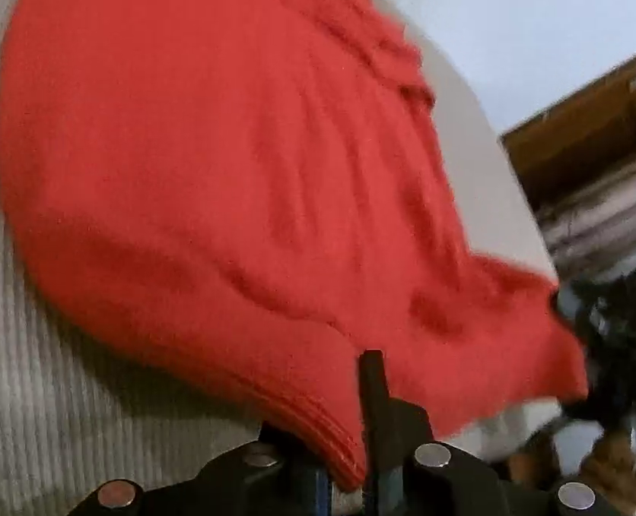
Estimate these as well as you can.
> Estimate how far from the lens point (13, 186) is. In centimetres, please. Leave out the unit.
12.8
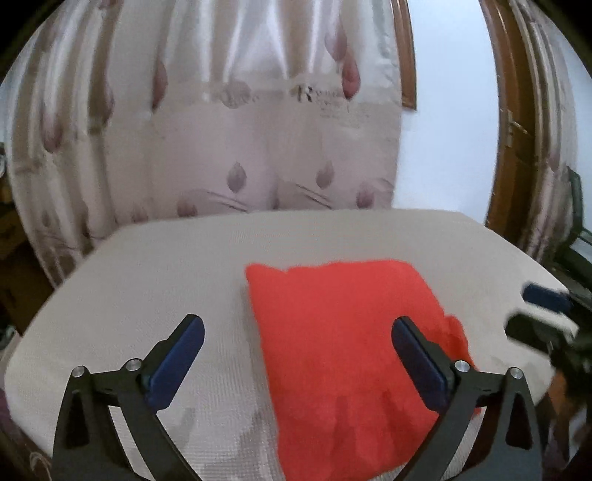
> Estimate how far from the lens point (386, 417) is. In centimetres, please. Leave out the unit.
12.1
